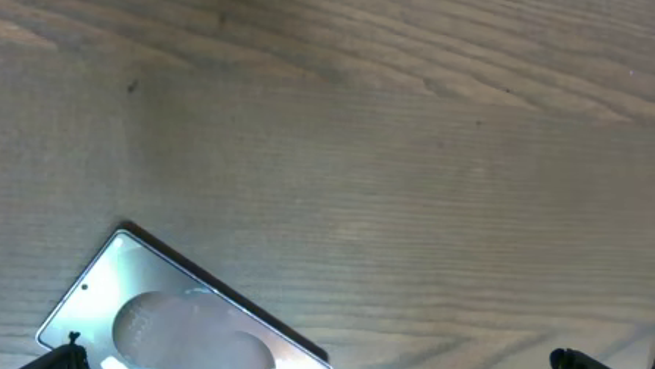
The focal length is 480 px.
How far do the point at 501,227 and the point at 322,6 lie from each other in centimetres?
21.2

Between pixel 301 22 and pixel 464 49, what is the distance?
130 millimetres

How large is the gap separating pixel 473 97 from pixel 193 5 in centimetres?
21.3

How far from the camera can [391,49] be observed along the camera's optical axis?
351 millimetres

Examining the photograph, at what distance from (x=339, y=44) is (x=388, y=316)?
0.637ft

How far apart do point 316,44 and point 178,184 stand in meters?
0.13

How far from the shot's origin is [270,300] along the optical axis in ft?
1.02

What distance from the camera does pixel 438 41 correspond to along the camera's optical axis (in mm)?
363

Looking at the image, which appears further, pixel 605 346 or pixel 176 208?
pixel 605 346

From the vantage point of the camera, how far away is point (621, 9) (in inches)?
16.76

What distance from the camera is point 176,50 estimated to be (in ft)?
0.99

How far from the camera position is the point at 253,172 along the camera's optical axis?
313 millimetres

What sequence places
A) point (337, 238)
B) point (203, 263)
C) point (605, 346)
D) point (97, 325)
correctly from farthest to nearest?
point (605, 346) > point (337, 238) > point (203, 263) > point (97, 325)

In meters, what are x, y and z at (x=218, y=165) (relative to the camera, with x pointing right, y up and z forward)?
(-0.069, 0.012, 0.306)

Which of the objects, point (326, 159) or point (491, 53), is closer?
point (326, 159)

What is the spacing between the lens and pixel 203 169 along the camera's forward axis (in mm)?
303

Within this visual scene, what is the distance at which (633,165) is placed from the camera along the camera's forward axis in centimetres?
41.8

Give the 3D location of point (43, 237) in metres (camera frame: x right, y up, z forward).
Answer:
(-0.162, -0.030, 0.272)

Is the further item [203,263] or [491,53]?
[491,53]

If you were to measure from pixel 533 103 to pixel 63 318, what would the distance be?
0.37 meters

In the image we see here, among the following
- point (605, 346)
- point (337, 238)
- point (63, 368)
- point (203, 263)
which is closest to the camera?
point (63, 368)

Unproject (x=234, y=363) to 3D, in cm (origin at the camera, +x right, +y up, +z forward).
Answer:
(-5.8, -11.1, 29.2)

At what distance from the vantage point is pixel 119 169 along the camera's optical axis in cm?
28.8
